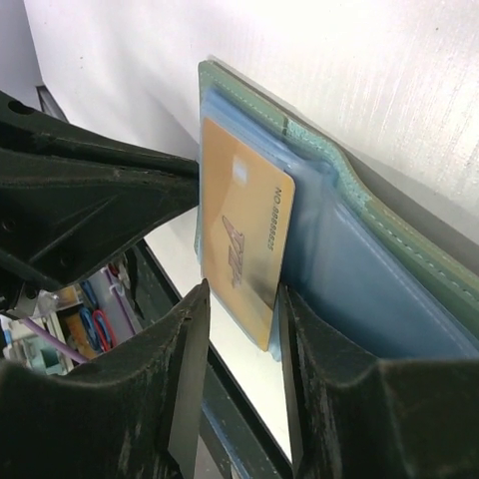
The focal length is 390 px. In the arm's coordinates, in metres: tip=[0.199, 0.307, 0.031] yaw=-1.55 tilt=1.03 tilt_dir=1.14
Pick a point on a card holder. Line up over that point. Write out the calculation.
Card holder: at (340, 268)
Where the gripper would land: (257, 288)
Error right in the picture ≈ 0.037 m
Error up in the picture ≈ 0.025 m
Picture right, in the arm's axes = (cos(yaw), sin(yaw)) = (cos(-1.55), sin(-1.55)) = (0.021, -1.000)
Picture up, in the arm's axes = (-sin(yaw), cos(yaw)) = (1.000, 0.021)
Move = error right · picture right + error up · picture up = 0.037 · (0.021, -1.000) + 0.025 · (1.000, 0.021) = (0.026, -0.036) m
New position = tip + move = (0.199, 0.307) + (0.026, -0.036) = (0.225, 0.271) m
Distance to move = √(0.026² + (-0.036)²) = 0.044 m
Lined up before the move (within 0.02 m)? 0.044 ≥ 0.02, so no
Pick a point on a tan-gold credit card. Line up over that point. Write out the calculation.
Tan-gold credit card: at (247, 192)
Where the gripper would land: (257, 288)
Error right in the picture ≈ -0.005 m
Error up in the picture ≈ 0.038 m
Picture right, in the arm's axes = (cos(yaw), sin(yaw)) = (cos(-1.55), sin(-1.55)) = (0.021, -1.000)
Picture up, in the arm's axes = (-sin(yaw), cos(yaw)) = (1.000, 0.021)
Move = error right · picture right + error up · picture up = -0.005 · (0.021, -1.000) + 0.038 · (1.000, 0.021) = (0.038, 0.006) m
New position = tip + move = (0.199, 0.307) + (0.038, 0.006) = (0.237, 0.313) m
Distance to move = √(0.038² + 0.006²) = 0.038 m
Lined up before the move (within 0.02 m)? 0.038 ≥ 0.02, so no
